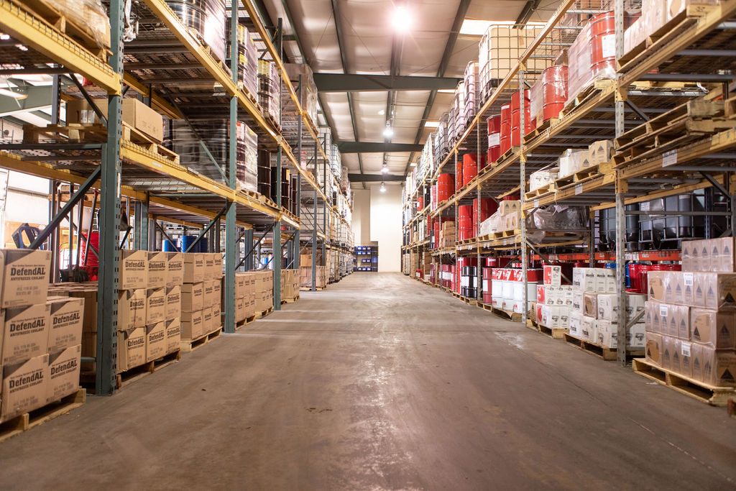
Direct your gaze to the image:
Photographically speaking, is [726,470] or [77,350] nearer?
[726,470]

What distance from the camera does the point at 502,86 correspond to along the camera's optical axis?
7465 mm

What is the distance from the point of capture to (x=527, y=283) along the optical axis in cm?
689

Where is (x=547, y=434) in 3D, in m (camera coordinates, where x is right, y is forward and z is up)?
(1.09, 2.53, -1.14)

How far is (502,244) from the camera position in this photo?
8172mm

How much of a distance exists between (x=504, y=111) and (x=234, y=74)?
4.75m

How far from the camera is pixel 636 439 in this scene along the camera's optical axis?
8.09 feet

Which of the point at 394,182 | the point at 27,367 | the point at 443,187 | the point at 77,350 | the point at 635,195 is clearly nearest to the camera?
the point at 27,367

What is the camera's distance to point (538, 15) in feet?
37.9

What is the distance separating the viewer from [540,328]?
20.3 ft

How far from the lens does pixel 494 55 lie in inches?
319

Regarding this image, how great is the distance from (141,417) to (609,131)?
646 centimetres

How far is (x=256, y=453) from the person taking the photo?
2266 mm

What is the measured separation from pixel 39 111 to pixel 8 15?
14.8 metres

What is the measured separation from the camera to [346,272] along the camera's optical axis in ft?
80.9

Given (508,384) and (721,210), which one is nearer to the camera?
(508,384)

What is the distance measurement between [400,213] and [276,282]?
25555mm

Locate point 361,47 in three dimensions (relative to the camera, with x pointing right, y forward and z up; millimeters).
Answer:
(-217, 13266, 6301)

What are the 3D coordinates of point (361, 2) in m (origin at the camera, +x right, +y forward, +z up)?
(-0.16, 10.95, 6.37)

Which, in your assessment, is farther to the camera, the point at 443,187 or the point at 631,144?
the point at 443,187

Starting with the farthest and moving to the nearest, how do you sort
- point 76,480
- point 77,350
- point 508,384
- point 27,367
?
point 508,384 → point 77,350 → point 27,367 → point 76,480

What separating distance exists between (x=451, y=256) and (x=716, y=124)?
1407cm

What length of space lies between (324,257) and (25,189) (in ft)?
34.8
